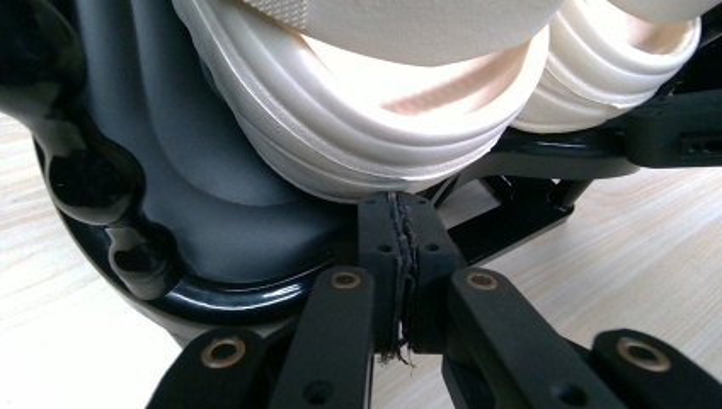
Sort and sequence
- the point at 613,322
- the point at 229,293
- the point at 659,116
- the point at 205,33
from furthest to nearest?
1. the point at 613,322
2. the point at 659,116
3. the point at 229,293
4. the point at 205,33

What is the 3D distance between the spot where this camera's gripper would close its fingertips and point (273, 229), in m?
0.039

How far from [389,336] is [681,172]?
1.259ft

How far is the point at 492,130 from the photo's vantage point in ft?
0.371

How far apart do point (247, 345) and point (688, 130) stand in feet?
0.546

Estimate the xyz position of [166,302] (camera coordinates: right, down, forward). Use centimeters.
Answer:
(-5.3, 2.7, 10.1)

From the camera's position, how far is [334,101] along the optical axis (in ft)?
0.263

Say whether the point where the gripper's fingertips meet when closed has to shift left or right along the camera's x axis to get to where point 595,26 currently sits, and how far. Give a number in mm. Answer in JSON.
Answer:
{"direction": "right", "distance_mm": 63}

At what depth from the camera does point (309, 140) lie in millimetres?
87

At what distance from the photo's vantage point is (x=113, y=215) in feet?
0.248

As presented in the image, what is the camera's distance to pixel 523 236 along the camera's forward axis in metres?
0.251

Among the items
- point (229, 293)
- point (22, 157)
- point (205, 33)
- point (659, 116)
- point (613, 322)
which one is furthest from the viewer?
point (22, 157)

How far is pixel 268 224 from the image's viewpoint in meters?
0.120

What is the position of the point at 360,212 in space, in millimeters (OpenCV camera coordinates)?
(0, 2, 94)

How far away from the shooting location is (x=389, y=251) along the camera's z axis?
8.1cm

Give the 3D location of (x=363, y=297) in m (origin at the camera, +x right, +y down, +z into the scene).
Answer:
(0.001, 0.017, 0.067)

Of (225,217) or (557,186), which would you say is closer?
(225,217)

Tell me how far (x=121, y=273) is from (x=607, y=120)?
0.178 meters

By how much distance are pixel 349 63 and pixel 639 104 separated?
12.0 cm

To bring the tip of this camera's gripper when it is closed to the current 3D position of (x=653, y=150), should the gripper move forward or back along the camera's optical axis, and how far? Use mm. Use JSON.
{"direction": "forward", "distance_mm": 30}

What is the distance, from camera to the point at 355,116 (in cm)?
8.4

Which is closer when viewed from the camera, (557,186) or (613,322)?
(613,322)

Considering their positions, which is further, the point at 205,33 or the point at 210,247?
the point at 210,247

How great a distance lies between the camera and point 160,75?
0.116 meters

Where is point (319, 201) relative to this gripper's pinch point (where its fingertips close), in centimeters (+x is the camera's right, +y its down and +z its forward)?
(-2.3, -0.7, 0.2)

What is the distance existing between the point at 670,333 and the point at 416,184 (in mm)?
233

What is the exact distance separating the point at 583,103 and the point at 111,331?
0.245 m
